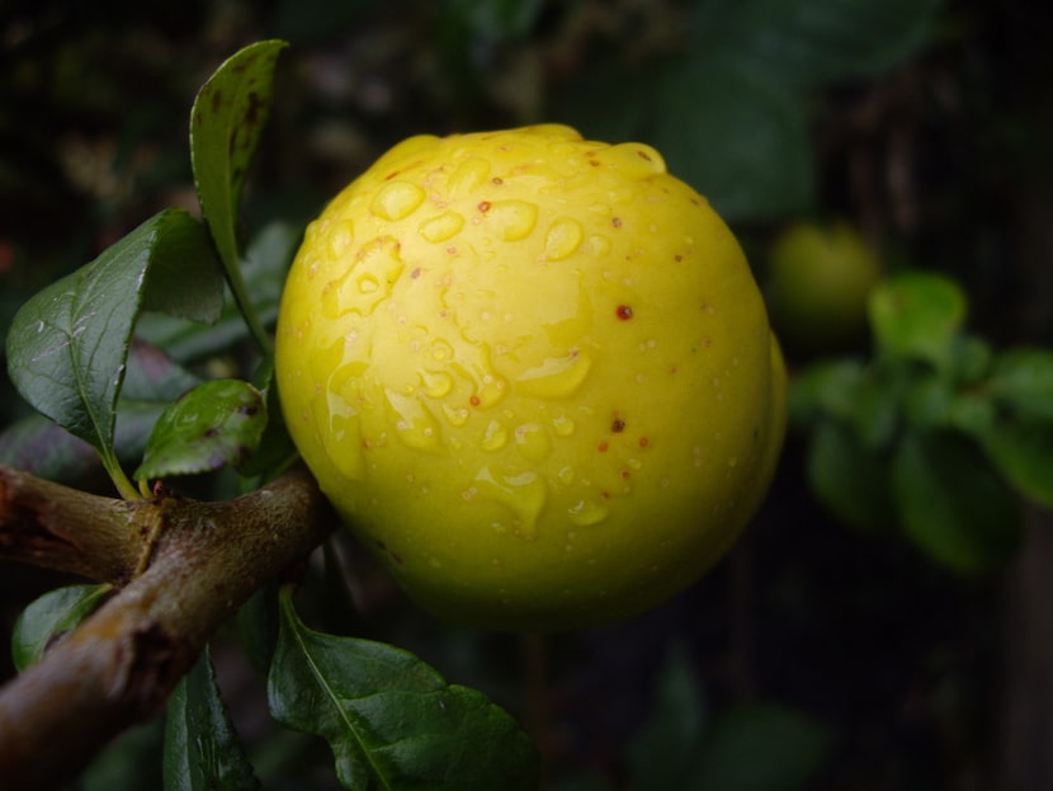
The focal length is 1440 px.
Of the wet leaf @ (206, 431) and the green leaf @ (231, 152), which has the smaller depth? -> the wet leaf
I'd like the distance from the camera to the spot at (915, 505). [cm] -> roughly 25.0 centimetres
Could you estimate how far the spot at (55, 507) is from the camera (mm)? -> roughly 137 millimetres
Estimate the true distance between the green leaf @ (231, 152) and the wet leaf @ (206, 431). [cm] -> roughly 4.0 centimetres
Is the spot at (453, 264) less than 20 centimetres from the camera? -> yes
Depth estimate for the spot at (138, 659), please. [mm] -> roughly 131 millimetres
